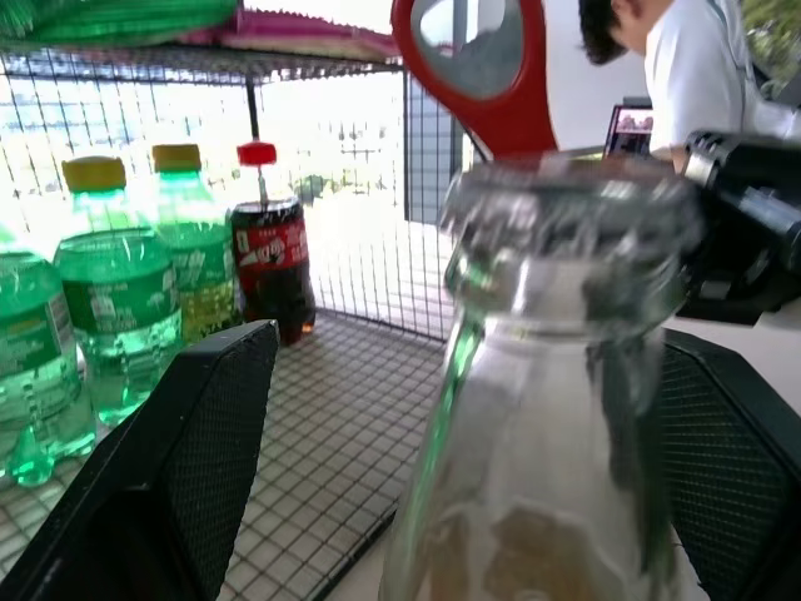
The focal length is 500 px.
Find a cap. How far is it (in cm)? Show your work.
Pixel: (88, 174)
Endpoints: (93, 156), (94, 190)
Span in pixels = √((94 - 93)² + (190 - 156)²) = 34 px
True span ≈ 1.8 cm
Depth = focal length · true span / span in pixels = 500 · 1.8 / 34 = 26.5 cm
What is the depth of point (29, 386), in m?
0.24
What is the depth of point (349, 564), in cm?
21.4
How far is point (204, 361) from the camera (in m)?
0.07
